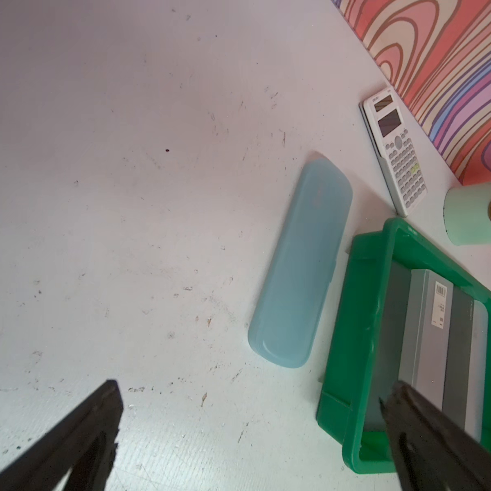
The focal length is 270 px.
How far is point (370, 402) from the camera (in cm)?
32.4
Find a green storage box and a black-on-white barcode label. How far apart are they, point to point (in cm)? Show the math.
Green storage box: pixel (347, 384), depth ≈ 29.0 cm
Black-on-white barcode label: pixel (440, 290), depth ≈ 39.5 cm
Difference across the image ≈ 18.6 cm
Depth difference = 39.5 - 29.0 = 10.5 cm
Straight-line distance = sqrt(difference across the image^2 + depth difference^2) = sqrt(18.6^2 + 10.5^2) = 21.4 cm
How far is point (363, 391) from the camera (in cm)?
27.0
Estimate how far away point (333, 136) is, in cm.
35.3
